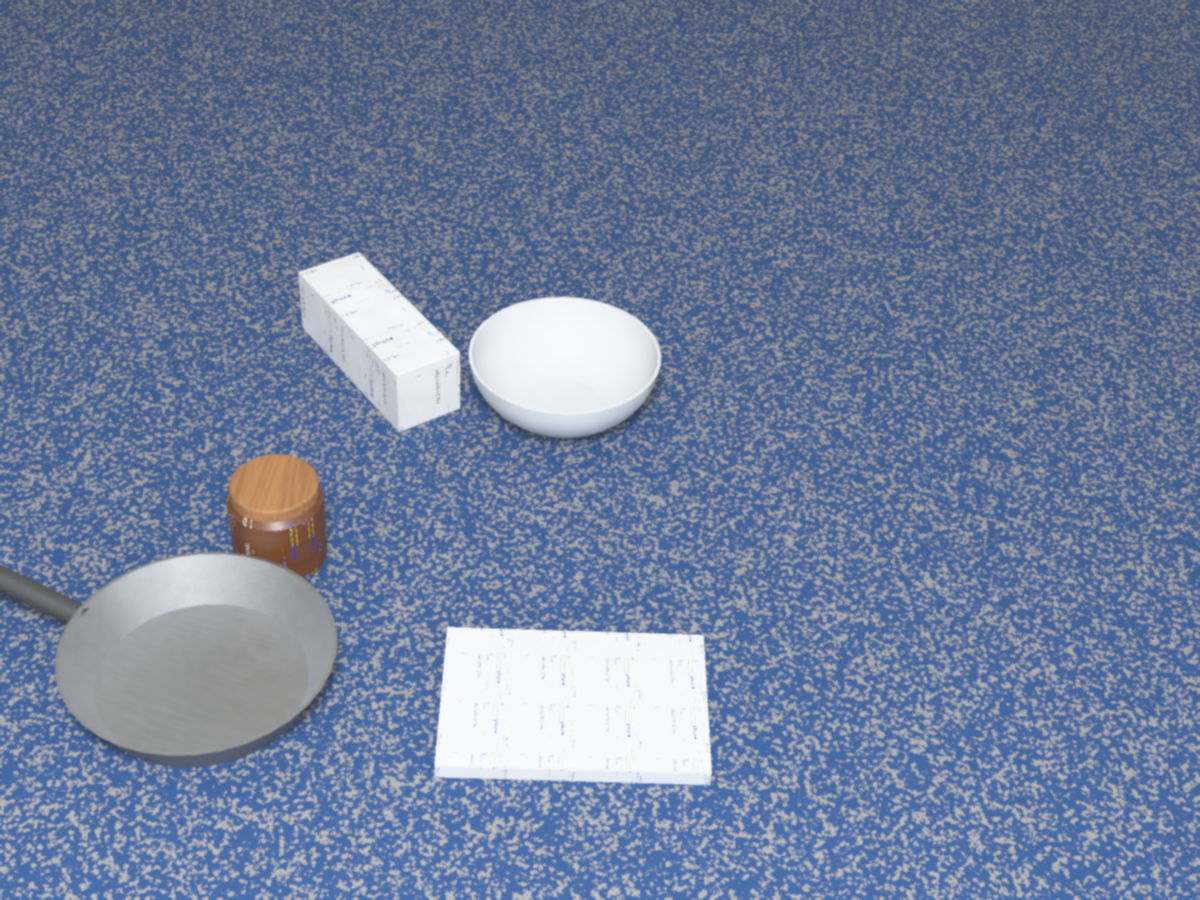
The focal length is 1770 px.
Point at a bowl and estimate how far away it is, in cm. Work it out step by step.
Position in the image: (564, 365)
Endpoints: (471, 367), (659, 367)
Apparent span = 659 − 471 = 188 px
True span ≈ 19.7 cm
Distance from the camera = focal length × true span ÷ apparent span = 1770 × 19.7 ÷ 188 = 185.5 cm
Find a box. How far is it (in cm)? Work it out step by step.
Position in the image: (380, 341)
Endpoints: (344, 371), (414, 307)
Apparent span = √((414 − 344)² + (371 − 307)²) = 95 px
True span ≈ 10.3 cm
Distance from the camera = focal length × true span ÷ apparent span = 1770 × 10.3 ÷ 95 = 191.9 cm
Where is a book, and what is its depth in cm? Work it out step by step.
Position in the image: (574, 707)
Endpoints: (441, 702), (707, 709)
Apparent span = √((707 − 441)² + (709 − 702)²) = 266 px
True span ≈ 23.2 cm
Distance from the camera = focal length × true span ÷ apparent span = 1770 × 23.2 ÷ 266 = 154.4 cm
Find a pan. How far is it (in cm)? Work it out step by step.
Position in the image: (189, 655)
Endpoints: (55, 668), (335, 651)
Apparent span = √((335 − 55)² + (668 − 651)²) = 281 px
True span ≈ 23.8 cm
Distance from the camera = focal length × true span ÷ apparent span = 1770 × 23.8 ÷ 281 = 149.9 cm
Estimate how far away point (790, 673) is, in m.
1.60
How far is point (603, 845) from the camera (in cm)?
145.1
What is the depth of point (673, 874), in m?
1.43
